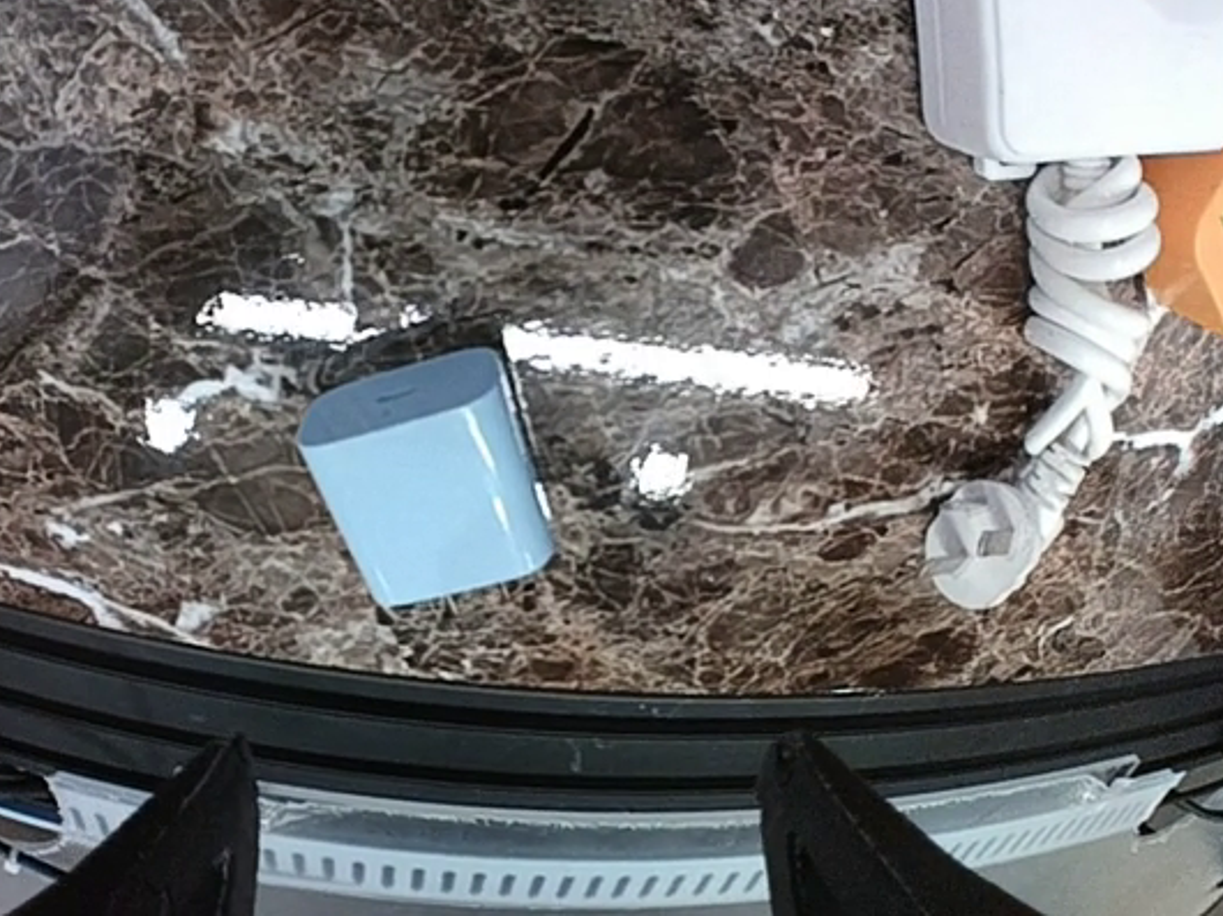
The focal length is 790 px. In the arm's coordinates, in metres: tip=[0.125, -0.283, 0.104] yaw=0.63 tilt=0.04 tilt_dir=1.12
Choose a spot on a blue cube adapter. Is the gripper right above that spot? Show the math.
Blue cube adapter: pixel (414, 453)
Spot straight below the gripper: (502, 512)
Error right in the picture ≈ -0.016 m
Error up in the picture ≈ 0.013 m
Picture right, in the arm's axes = (cos(yaw), sin(yaw)) = (cos(0.63), sin(0.63)) = (0.808, 0.589)
Picture up, in the arm's axes = (-sin(yaw), cos(yaw)) = (-0.589, 0.808)
Move = error right · picture right + error up · picture up = -0.016 · (0.808, 0.589) + 0.013 · (-0.589, 0.808) = (-0.021, 0.001) m
Goal = tip + move = (0.125, -0.283) + (-0.021, 0.001) = (0.104, -0.282) m
Length of the move = √((-0.021)² + 0.001²) = 0.021 m
Lined up (within 0.02 m)? 0.021 ≥ 0.02, so no
